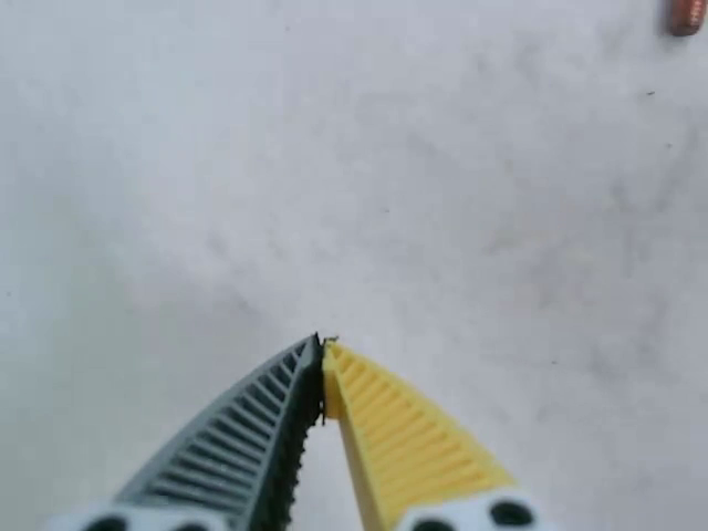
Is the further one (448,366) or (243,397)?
(448,366)

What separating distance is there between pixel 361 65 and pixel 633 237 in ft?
0.35

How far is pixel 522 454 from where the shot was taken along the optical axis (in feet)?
0.54

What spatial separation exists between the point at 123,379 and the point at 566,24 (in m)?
0.20

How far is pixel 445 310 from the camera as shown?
0.558 feet

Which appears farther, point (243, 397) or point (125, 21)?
point (125, 21)

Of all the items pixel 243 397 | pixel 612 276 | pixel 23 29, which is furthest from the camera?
pixel 23 29

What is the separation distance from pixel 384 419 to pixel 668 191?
0.407 feet

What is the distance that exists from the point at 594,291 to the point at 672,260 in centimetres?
2.5

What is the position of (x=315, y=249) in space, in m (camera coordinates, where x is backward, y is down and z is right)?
(-0.178, -0.007, -0.014)

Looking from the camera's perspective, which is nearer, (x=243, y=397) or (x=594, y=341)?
(x=243, y=397)

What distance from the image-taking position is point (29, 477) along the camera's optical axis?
198mm

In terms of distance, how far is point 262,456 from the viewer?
3.42 inches

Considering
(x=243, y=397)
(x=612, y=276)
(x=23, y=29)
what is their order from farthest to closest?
(x=23, y=29), (x=612, y=276), (x=243, y=397)

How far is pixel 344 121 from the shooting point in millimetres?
179

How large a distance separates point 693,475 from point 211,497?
15.2 centimetres

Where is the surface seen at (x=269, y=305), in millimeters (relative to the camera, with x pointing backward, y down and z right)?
(-181, 14, -31)

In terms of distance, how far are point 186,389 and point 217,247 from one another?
0.05 m

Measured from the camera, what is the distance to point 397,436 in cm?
9.3

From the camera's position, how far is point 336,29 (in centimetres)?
18.0

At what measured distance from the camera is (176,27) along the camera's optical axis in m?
0.19

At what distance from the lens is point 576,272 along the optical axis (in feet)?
0.54

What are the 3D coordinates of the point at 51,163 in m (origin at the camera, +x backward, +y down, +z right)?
(-0.199, -0.042, -0.121)
